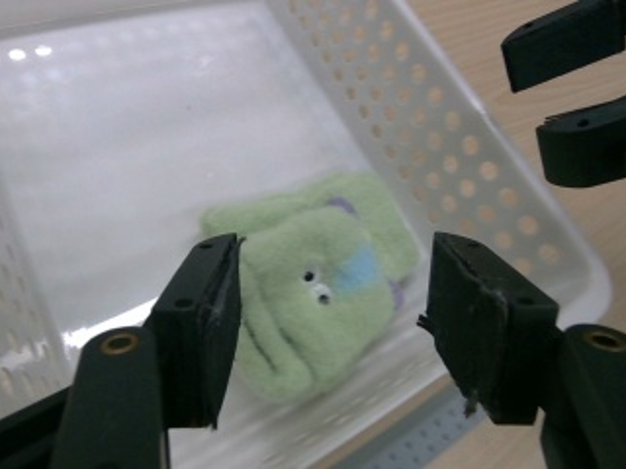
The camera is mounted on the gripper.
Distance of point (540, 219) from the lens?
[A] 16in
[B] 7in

B

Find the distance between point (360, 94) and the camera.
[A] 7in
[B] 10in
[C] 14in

B

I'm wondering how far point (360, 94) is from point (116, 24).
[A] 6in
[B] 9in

A

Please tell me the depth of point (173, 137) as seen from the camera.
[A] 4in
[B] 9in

B

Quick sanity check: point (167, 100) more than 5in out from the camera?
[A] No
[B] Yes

B

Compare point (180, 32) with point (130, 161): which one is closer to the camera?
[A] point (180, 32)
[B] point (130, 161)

B

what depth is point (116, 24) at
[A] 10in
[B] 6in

A

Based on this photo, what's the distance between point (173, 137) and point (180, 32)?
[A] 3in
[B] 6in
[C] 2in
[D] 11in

A

